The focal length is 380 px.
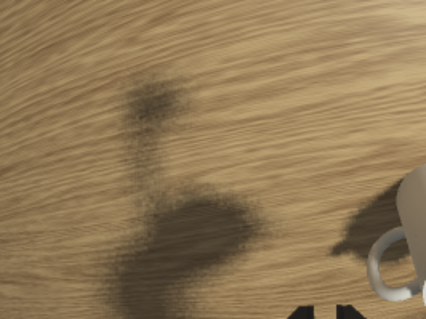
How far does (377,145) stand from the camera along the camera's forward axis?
0.903 feet

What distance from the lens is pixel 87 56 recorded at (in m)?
0.32

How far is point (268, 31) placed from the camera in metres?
0.27

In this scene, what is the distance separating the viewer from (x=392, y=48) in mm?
244

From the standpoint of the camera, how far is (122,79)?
1.033ft

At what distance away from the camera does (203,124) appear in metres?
0.31

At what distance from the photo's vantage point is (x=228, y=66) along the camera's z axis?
28.5 cm
